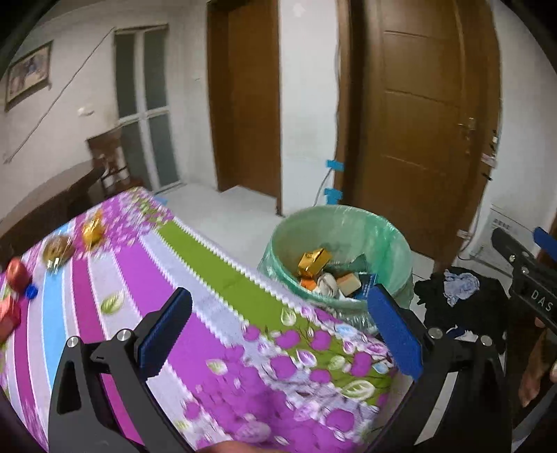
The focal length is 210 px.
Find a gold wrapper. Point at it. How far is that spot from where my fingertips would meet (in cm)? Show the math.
Where the fingertips would meet: pixel (280, 286), depth ≈ 13.1 cm
Gold wrapper: pixel (312, 263), depth ≈ 37.6 cm
Forward = object depth − fingertip depth = 37.6 − 13.1 = 24.5 cm
Right of the fingertips ≈ 5.6 cm
Down from the fingertips ≈ 2.4 cm
Straight-line distance = √(forward² + right² + down²) = √(24.5² + 5.6² + 2.4²) = 25.2 cm
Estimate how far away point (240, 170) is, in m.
2.244
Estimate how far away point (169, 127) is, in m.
2.071
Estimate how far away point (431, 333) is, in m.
0.060
